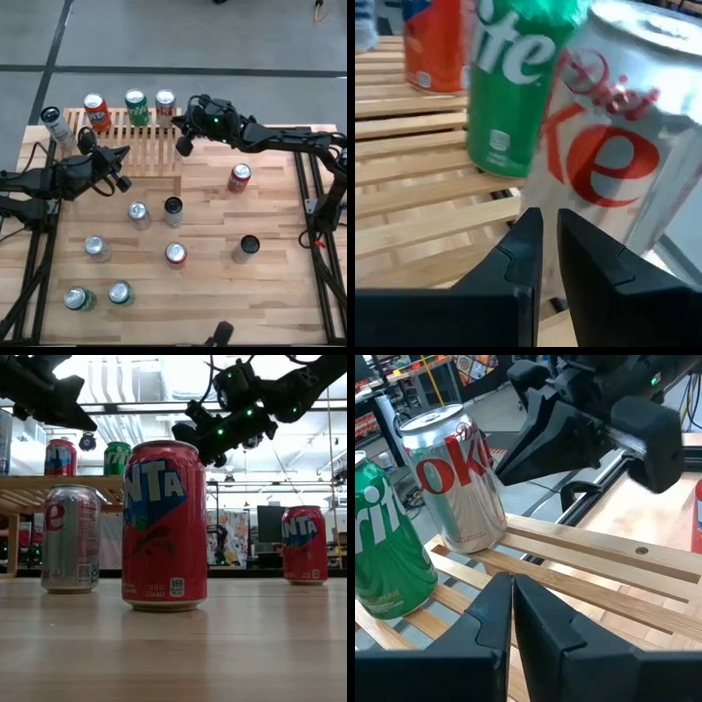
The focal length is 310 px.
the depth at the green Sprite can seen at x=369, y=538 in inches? 7.5in
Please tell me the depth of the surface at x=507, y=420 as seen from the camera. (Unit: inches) 163.5in
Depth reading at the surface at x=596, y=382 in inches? 9.4in
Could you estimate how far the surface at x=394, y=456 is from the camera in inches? 129.1in
